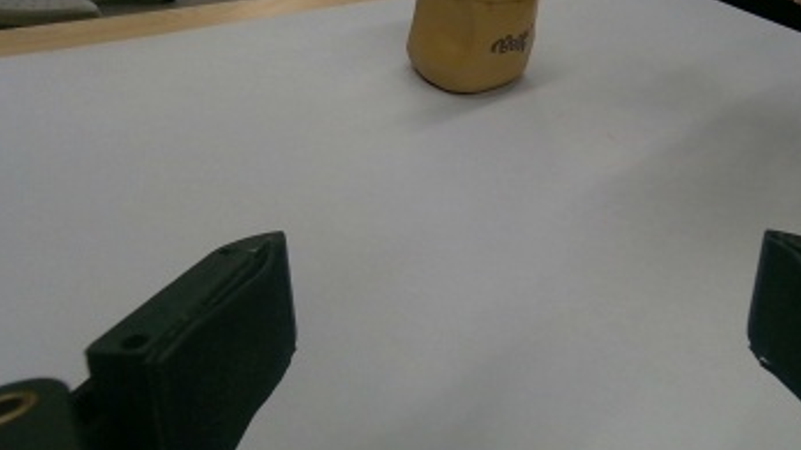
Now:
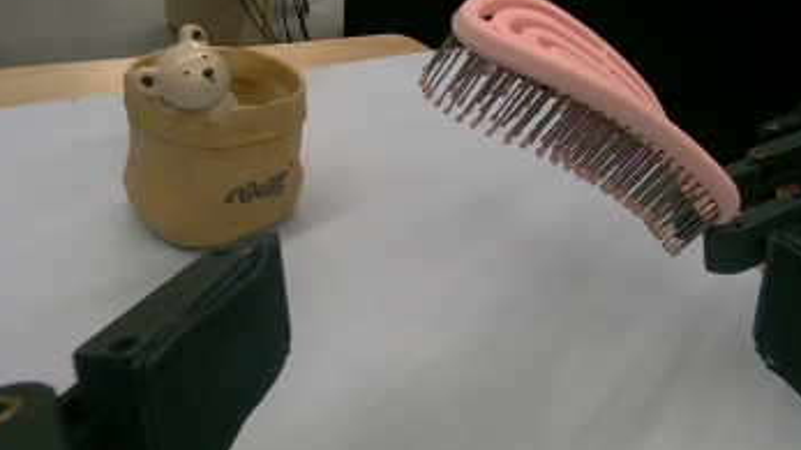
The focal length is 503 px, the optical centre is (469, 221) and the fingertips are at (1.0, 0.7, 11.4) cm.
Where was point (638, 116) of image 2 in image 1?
out of view
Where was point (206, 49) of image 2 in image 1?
out of view
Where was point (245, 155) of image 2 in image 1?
[508, 11]
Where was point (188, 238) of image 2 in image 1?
[459, 84]
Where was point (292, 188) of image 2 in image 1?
[528, 49]
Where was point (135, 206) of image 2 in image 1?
[414, 64]
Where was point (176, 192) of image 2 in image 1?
[457, 42]
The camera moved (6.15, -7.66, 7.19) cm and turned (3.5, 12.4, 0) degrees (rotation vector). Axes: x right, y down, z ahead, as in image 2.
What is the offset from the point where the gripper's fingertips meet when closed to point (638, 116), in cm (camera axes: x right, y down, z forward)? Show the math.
Same point in image 1: out of view, so can't triangulate
Depth ≈ 12.7 cm
Right of the camera = (x − centre x) × depth / focal length = (638 − 469) × 12.7 / 503 = 4.3 cm
Down from the camera = (y − centre y) × depth / focal length = (116 − 221) × 12.7 / 503 = -2.7 cm
From the fingertips = (right, down, depth) − fingertips = (4.3, -2.7, 12.7) − (1.0, 0.7, 11.4) = (3.3, -3.4, 1.3) cm
Would closing now pinch that exact spot? no
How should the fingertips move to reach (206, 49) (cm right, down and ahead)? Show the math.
Same point in image 1: out of view, so can't triangulate
Depth ≈ 20.0 cm
Right of the camera = (x − centre x) × depth / focal length = (206 − 469) × 20.0 / 503 = -10.5 cm
Down from the camera = (y − centre y) × depth / focal length = (49 − 221) × 20.0 / 503 = -6.8 cm
From the fingertips = (right, down, depth) − fingertips = (-10.5, -6.8, 20.0) − (1.0, 0.7, 11.4) = (-11.5, -7.5, 8.6) cm
Would closing now pinch that exact spot? no
